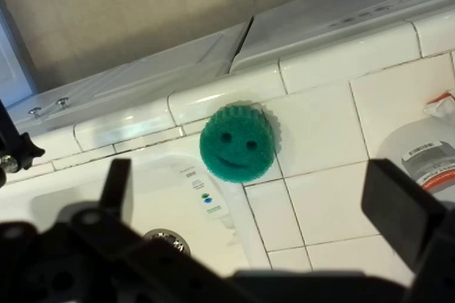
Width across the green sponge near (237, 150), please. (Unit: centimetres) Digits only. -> 9.4
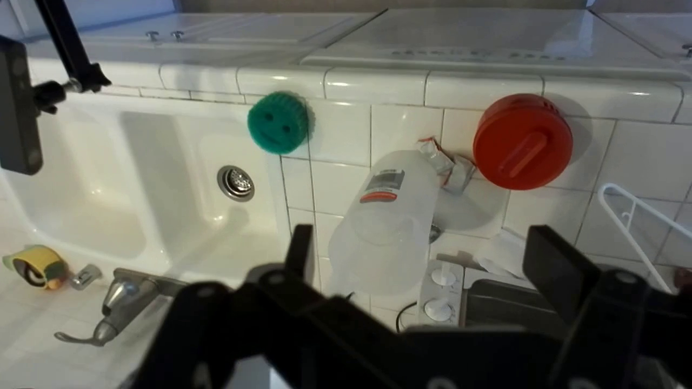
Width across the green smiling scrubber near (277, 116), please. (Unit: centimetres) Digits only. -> 10.3
